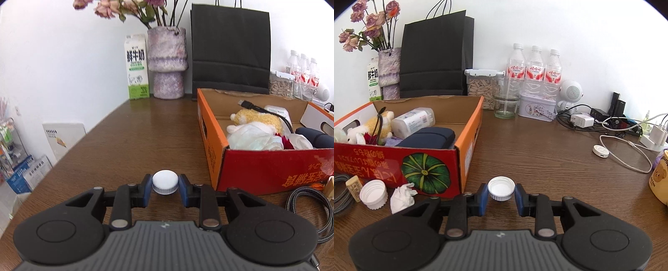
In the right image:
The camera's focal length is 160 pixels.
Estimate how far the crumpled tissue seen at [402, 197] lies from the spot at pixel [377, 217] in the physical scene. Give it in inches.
2.0 in.
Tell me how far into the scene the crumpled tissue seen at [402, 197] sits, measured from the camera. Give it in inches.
5.4 in.
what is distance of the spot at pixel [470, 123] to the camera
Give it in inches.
7.3 in.
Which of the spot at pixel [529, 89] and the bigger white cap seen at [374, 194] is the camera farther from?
The spot at pixel [529, 89].
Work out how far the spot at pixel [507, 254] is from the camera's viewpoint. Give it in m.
0.044 m.
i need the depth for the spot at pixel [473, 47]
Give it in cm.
46.2 cm.
